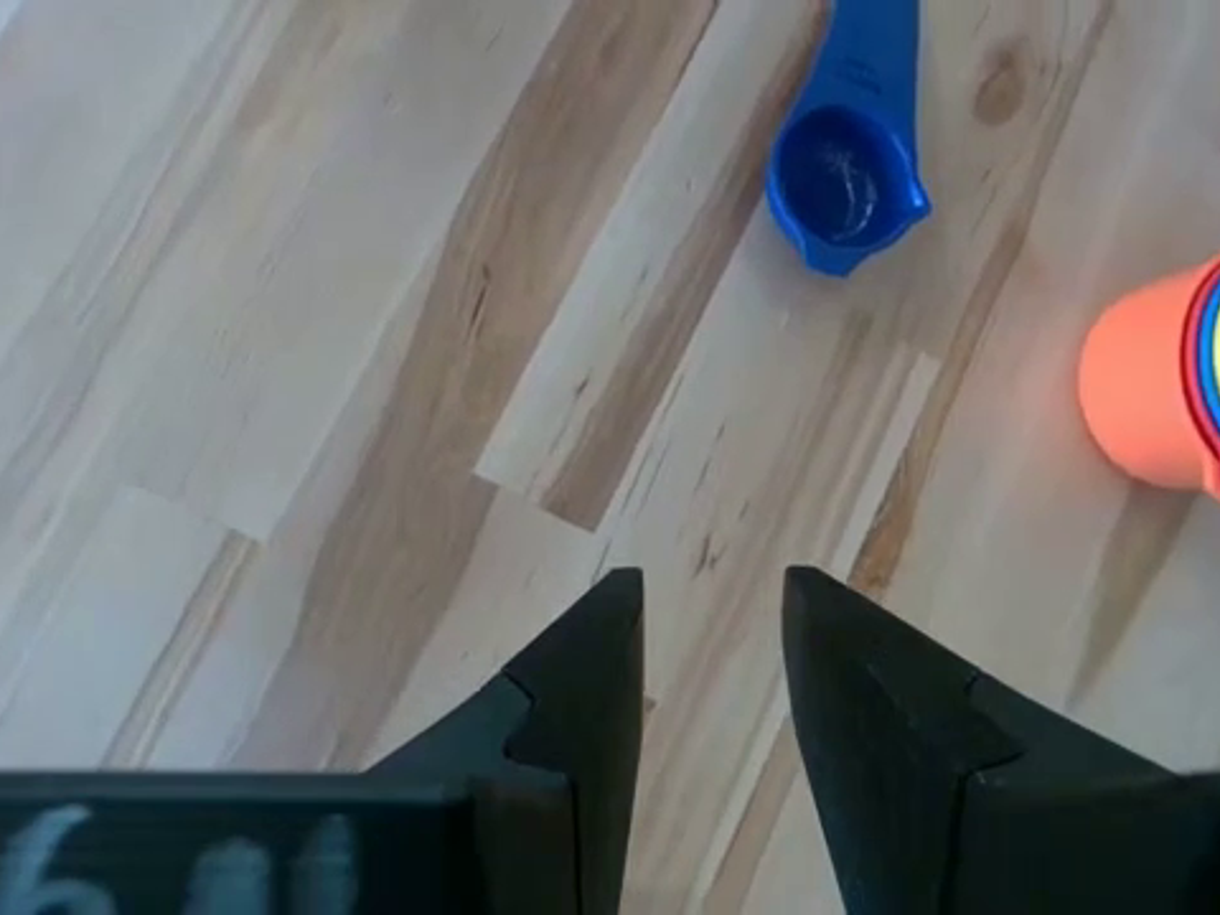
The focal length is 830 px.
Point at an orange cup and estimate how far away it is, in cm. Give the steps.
Pixel: (1132, 372)
Edges: (1144, 289), (1154, 484)
Span in the image = sqrt((1154 - 1144)^2 + (484 - 289)^2) = 195 px
Real span ≈ 7.0 cm
Depth = focal length * real span / span in the image = 830 * 7.0 / 195 = 29.8 cm
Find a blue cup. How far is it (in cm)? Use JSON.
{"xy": [850, 199], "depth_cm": 29.0}
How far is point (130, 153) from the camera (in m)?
0.244
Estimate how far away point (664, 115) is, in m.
0.283
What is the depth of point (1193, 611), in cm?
32.4
